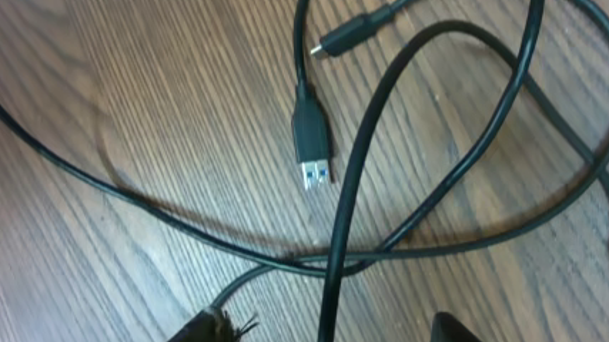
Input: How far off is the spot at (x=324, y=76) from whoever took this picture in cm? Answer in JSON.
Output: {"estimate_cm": 21.8}
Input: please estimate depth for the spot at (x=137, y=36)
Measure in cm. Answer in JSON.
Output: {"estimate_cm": 25.2}
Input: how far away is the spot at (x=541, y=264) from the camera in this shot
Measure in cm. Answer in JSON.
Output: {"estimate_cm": 18.9}
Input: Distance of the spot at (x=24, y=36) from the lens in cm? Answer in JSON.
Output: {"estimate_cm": 27.9}
